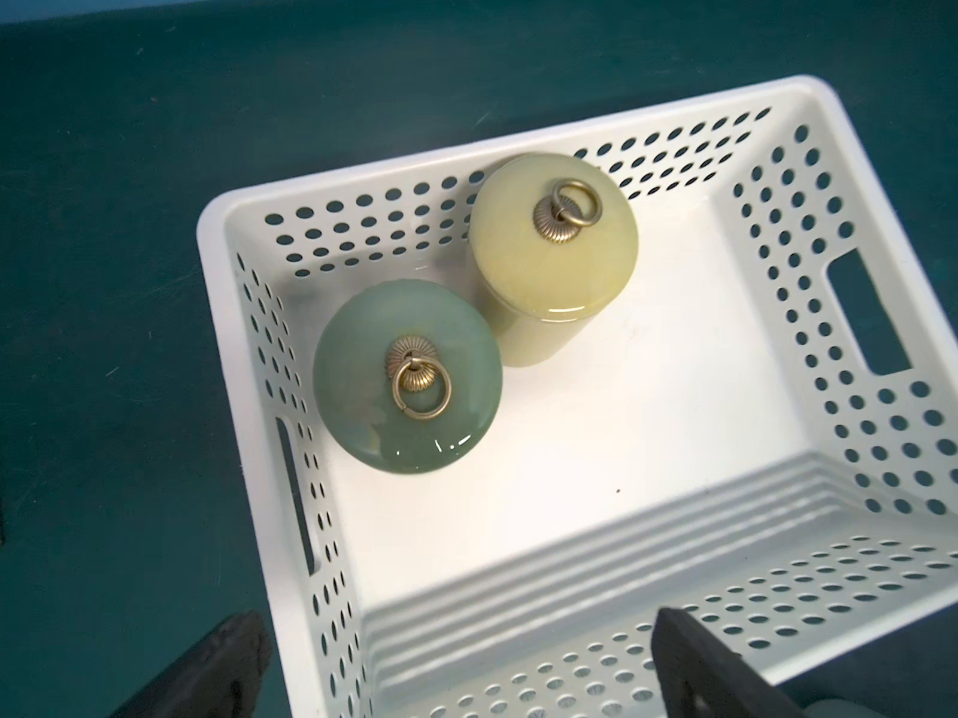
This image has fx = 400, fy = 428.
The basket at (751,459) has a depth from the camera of 26.2 cm.
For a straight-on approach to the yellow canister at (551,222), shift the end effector 3.7 cm to the right and 6.9 cm up.
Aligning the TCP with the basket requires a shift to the right.
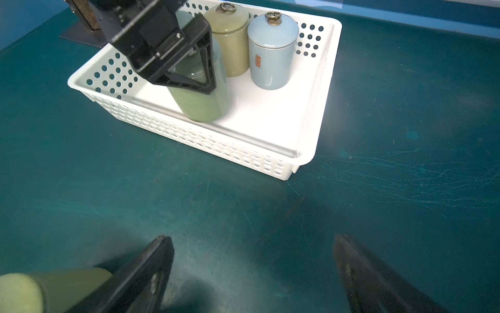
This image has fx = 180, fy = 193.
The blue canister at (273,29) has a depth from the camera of 26.3 cm.
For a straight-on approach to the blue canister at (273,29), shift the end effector 3.3 cm to the right and 12.0 cm up.
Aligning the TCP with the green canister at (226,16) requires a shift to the left.
